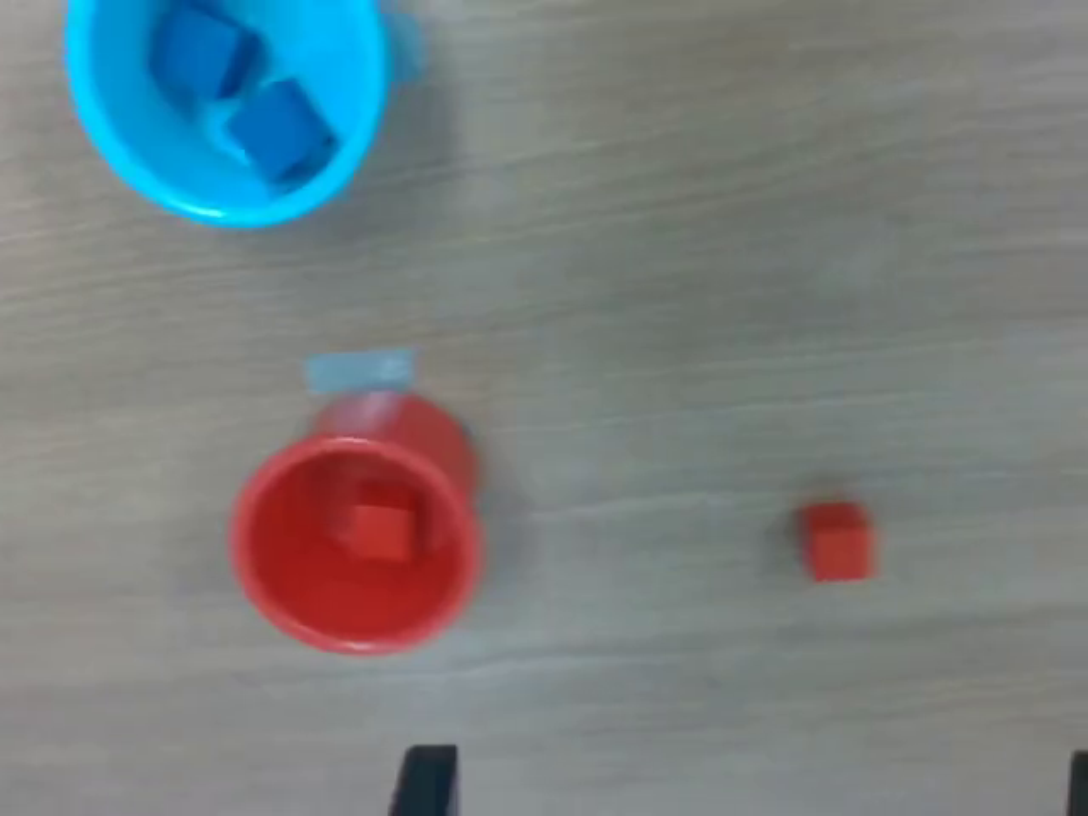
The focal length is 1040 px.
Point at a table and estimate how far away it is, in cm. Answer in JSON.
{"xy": [680, 340], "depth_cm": 43.4}
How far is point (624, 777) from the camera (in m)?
0.525
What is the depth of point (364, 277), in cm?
42.7
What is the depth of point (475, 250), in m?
0.421
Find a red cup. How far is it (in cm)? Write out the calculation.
Position in the image: (376, 529)
Edges: (347, 397), (364, 653)
Span in pixels = √((364 - 347)² + (653 - 397)²) = 257 px
Physical span ≈ 10.5 cm
Distance from the camera = focal length × physical span / span in pixels = 1040 × 10.5 / 257 = 42.5 cm
